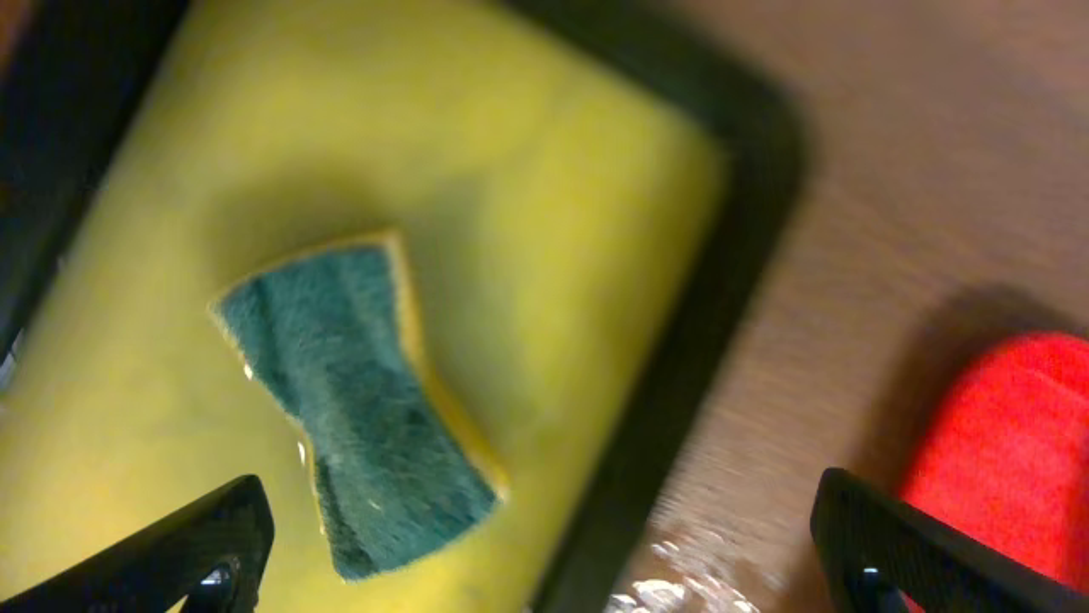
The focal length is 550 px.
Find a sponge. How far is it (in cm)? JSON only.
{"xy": [319, 320], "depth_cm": 14.7}
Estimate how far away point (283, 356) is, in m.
0.146
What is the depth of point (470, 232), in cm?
18.0
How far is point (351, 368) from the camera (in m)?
0.151
